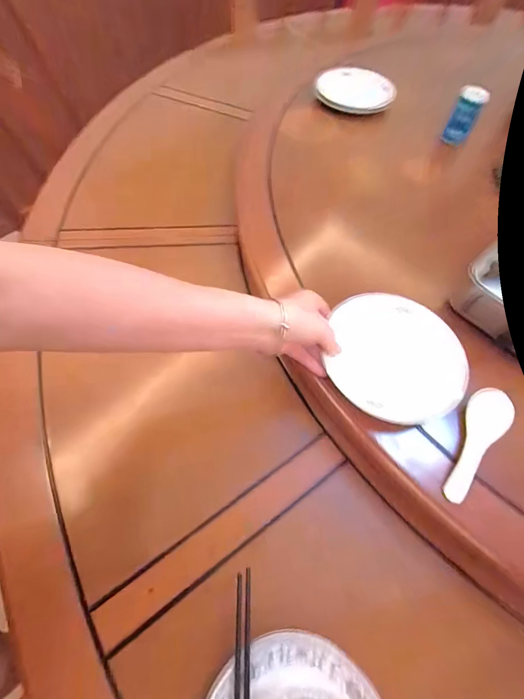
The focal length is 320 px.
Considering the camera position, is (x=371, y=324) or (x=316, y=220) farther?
(x=316, y=220)

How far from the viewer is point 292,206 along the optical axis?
0.685 m

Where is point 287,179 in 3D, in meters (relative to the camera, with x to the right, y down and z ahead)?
(0.051, -0.335, 0.635)

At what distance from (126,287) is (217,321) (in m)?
0.084

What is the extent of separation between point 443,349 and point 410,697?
437mm

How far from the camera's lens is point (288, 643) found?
31.4 centimetres

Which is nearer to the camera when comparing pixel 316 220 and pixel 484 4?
pixel 316 220

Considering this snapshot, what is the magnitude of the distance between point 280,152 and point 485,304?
18.00 inches

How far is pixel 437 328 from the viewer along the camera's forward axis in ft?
1.345

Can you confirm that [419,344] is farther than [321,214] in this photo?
No

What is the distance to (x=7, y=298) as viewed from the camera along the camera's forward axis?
0.741 feet

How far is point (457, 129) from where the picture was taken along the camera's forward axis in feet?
1.925

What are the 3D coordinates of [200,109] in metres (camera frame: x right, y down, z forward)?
(-0.152, -0.593, 0.796)

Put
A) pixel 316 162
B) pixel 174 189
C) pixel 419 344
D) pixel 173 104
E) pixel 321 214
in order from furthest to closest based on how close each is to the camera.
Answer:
pixel 174 189
pixel 173 104
pixel 321 214
pixel 316 162
pixel 419 344

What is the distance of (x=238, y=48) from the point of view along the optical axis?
0.984 m

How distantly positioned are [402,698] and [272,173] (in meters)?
0.823

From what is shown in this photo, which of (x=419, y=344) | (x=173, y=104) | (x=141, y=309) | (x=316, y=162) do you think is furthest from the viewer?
(x=173, y=104)

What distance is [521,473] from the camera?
37.2 cm

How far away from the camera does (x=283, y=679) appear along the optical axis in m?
0.297

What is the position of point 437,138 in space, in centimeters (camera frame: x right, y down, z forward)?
(34.4, -41.4, 63.2)

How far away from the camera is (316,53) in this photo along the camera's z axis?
42.70 inches

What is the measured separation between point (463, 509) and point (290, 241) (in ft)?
2.011

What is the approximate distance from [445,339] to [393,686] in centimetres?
45.2
